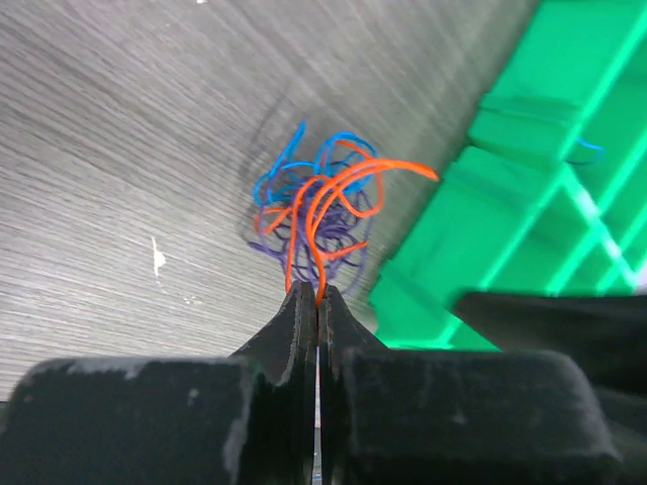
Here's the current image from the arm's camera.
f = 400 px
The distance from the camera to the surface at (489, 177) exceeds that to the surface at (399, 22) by 4.5 cm.
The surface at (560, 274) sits 32.9 cm from the camera.
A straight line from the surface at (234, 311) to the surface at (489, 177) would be 19.8 cm long.
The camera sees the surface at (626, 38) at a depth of 23.7 cm.
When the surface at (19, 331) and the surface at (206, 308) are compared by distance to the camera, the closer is the surface at (19, 331).
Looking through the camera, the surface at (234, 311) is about 25.7 cm away.
